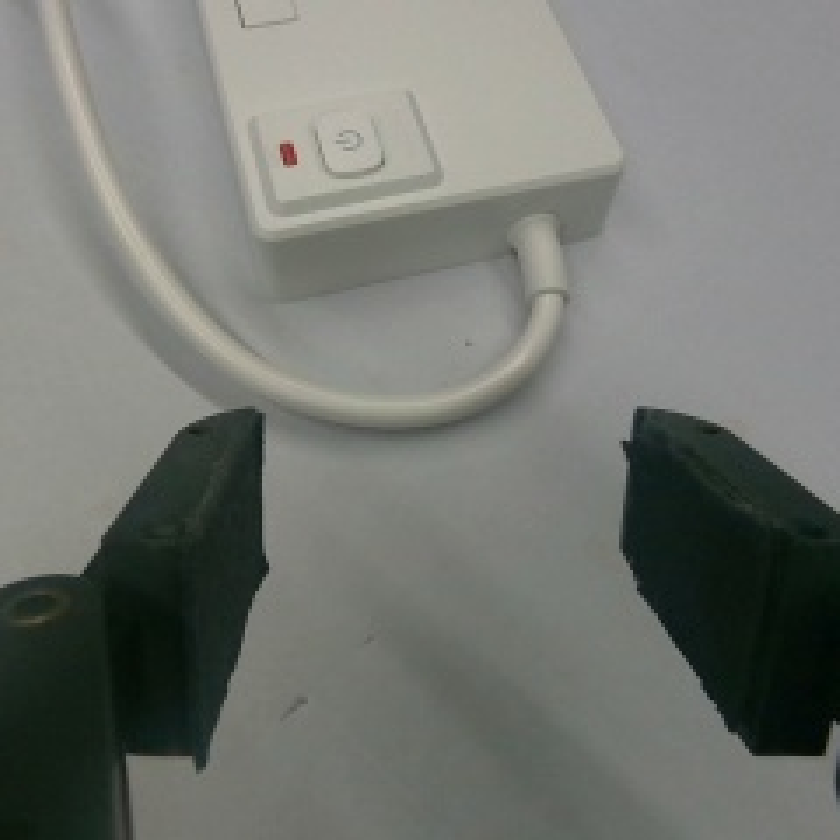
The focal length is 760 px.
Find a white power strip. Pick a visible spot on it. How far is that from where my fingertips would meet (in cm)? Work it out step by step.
Where the fingertips would meet: pixel (436, 463), depth ≈ 11.2 cm
White power strip: pixel (421, 131), depth ≈ 16.9 cm
Forward = object depth − fingertip depth = 16.9 − 11.2 = 5.7 cm
Right of the fingertips ≈ 0.1 cm
Down from the fingertips ≈ -7.1 cm
Total distance = √(forward² + right² + down²) = √(5.7² + 0.1² + (-7.1)²) = 9.1 cm
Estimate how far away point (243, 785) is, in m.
0.14
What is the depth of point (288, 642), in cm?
14.9
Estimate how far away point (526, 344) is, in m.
0.17
